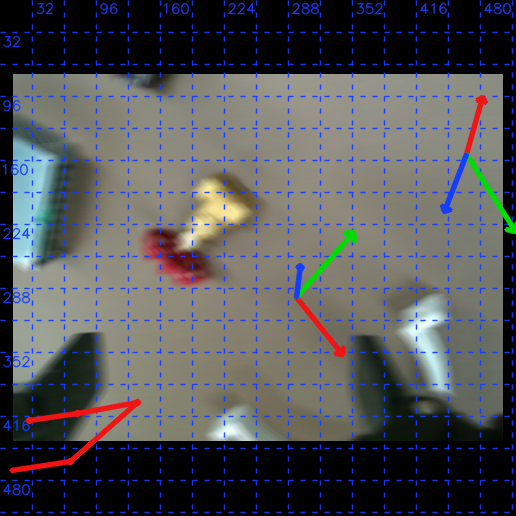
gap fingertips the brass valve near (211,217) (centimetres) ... 13.0
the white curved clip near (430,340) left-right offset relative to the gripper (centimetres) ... 11.9 right
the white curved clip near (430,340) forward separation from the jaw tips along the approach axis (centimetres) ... 9.7
